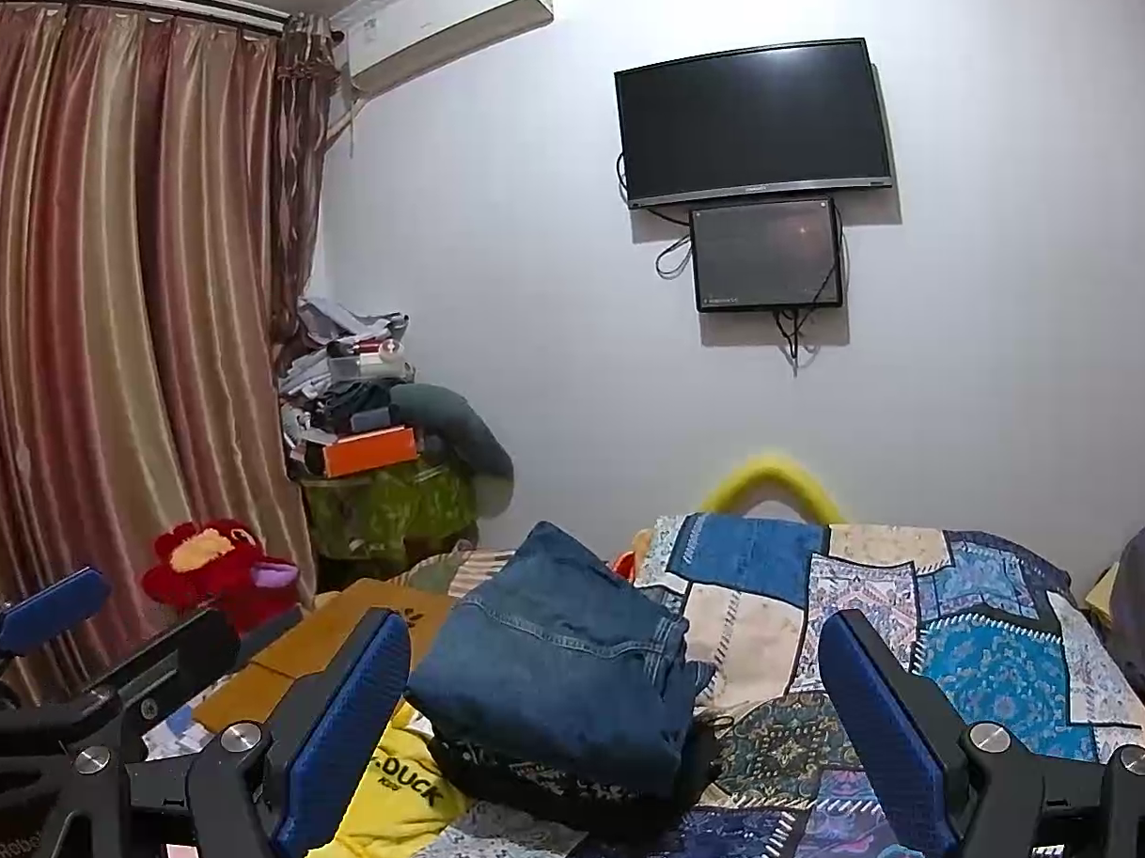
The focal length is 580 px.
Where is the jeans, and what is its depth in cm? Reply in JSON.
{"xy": [556, 664], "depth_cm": 48.2}
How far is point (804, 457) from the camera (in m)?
1.548
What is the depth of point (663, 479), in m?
1.730
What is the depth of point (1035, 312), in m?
1.184
